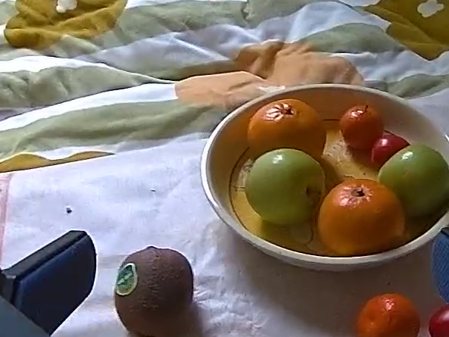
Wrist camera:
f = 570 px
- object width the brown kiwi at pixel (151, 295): 4.8 centimetres.
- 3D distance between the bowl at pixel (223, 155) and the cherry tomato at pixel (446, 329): 21.6 centimetres.
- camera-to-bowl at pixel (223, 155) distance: 44.2 centimetres.
